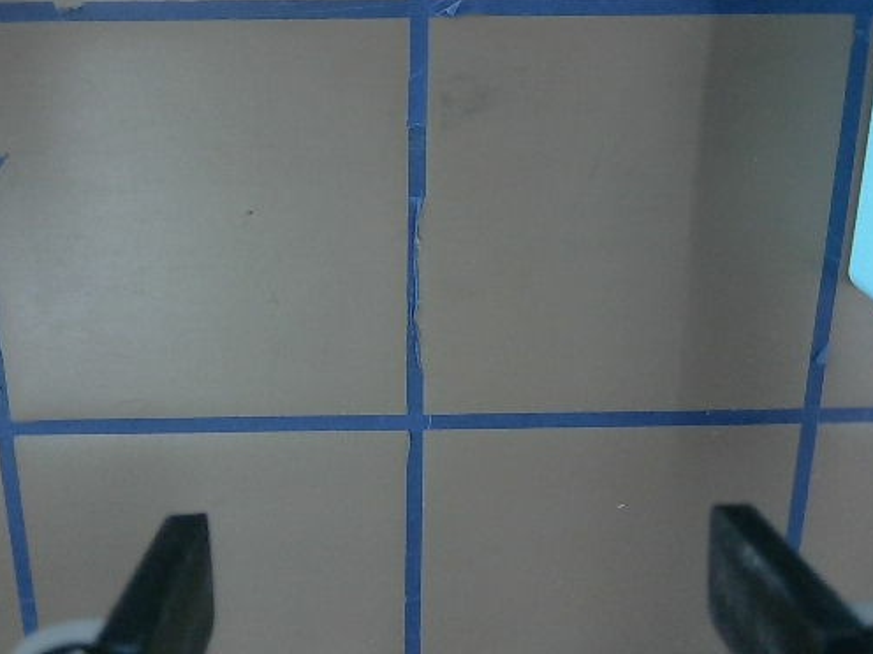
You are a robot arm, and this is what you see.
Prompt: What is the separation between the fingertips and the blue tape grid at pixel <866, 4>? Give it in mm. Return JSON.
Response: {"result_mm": 404}

